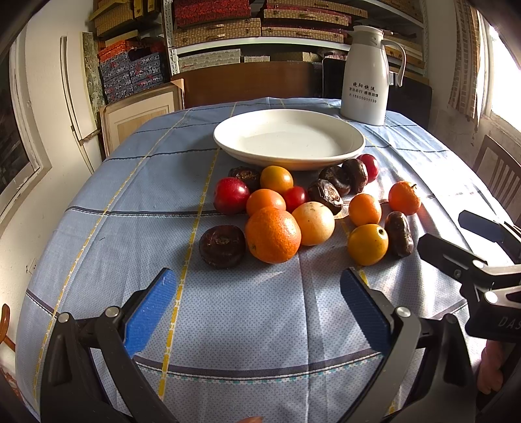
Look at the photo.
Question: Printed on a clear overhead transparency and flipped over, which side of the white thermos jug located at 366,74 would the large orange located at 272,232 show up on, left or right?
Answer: Right.

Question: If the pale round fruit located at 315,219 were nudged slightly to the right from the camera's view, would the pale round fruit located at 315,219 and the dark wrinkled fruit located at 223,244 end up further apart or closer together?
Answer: Further apart.

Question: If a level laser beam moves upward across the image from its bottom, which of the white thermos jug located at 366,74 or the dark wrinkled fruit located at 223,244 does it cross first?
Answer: The dark wrinkled fruit.

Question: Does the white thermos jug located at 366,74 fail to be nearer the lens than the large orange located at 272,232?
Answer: Yes.

